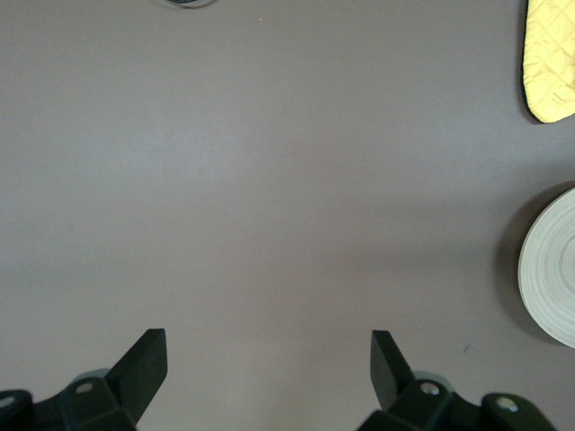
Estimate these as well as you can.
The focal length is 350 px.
The z-distance from the camera to the spot at pixel [467, 224] is 607 millimeters.
The spot at pixel [486, 243] lies at roughly 611 millimeters from the camera.
The spot at pixel [274, 205] has a depth from the camera of 609 millimeters.
The camera sees the spot at pixel [65, 400] at a depth of 99 millimeters.
The photo places the spot at pixel [285, 155] at a depth of 599 millimeters.
From the lens, the spot at pixel [233, 98] is about 589 millimeters away.
